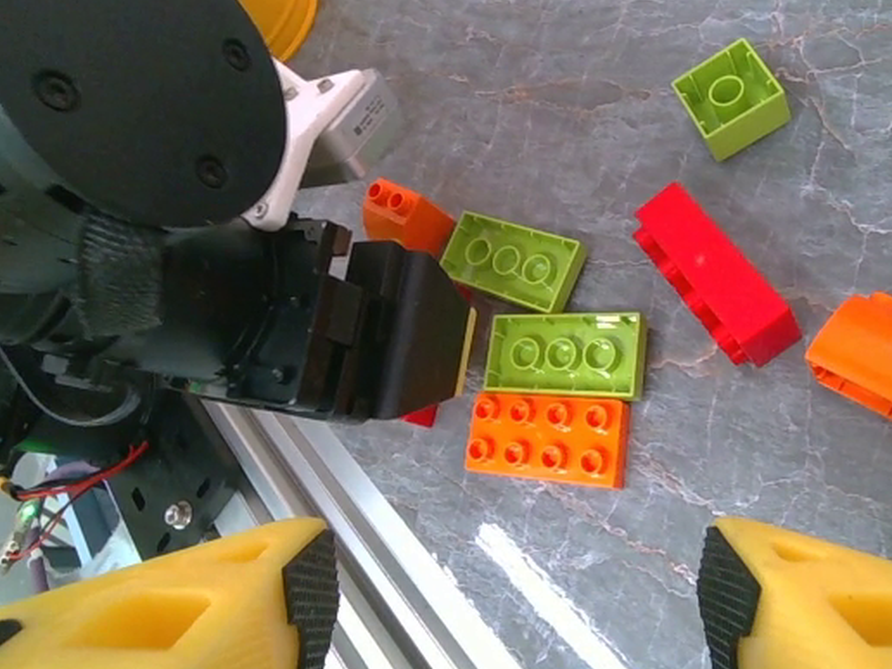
### Which direction, left or right, is a sideways-moving arm going if it passes over the metal rail located at x=388, y=560 before the long red brick located at x=716, y=272?
right

### If you slide a card upward over the picture from the bottom, which of the long red brick located at x=716, y=272 or the small green cube located at x=732, y=97 disappears later?
the small green cube

### To push the metal rail located at x=388, y=560 closer to the small green cube located at x=732, y=97, which way in the camera image should the gripper shove it, left or right?
right

